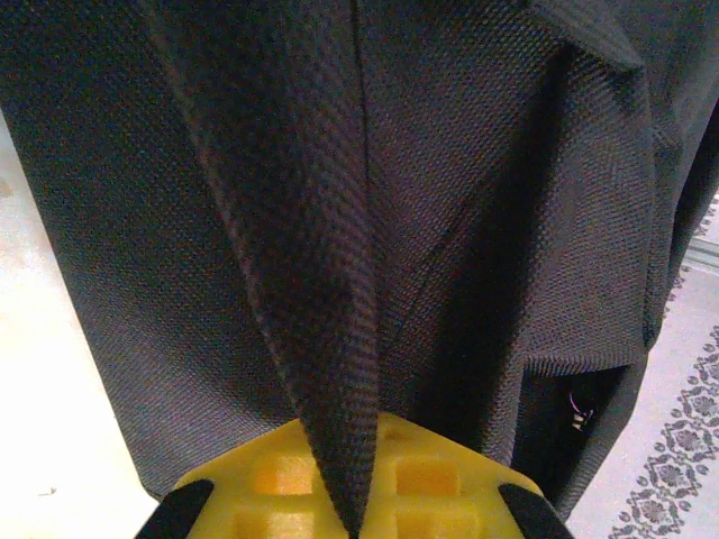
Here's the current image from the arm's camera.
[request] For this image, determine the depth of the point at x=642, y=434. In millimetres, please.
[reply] 695 mm
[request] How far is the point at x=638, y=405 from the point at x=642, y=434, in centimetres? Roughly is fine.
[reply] 4 cm
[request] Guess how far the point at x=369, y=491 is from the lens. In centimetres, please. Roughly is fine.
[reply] 6 cm
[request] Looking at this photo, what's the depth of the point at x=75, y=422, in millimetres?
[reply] 149 mm
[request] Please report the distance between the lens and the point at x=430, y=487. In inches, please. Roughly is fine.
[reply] 3 in
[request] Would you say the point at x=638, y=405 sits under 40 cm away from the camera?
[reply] no
